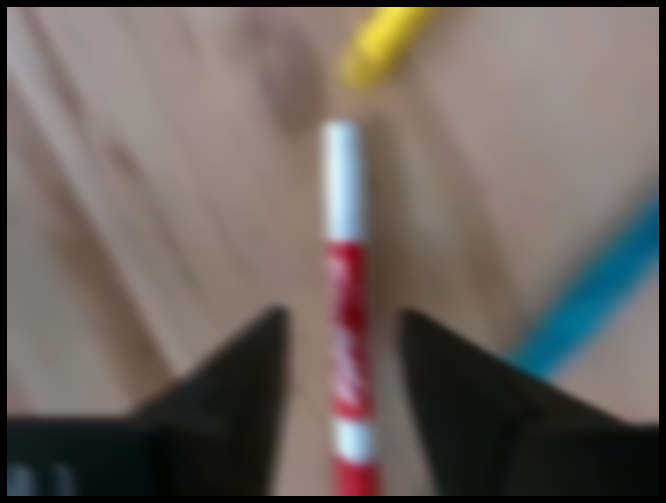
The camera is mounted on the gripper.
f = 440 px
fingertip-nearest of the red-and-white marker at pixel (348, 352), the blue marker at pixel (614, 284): the red-and-white marker
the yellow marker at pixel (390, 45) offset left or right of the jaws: right 0.009 m
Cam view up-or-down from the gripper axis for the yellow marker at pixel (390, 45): up
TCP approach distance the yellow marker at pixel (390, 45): 0.022 m
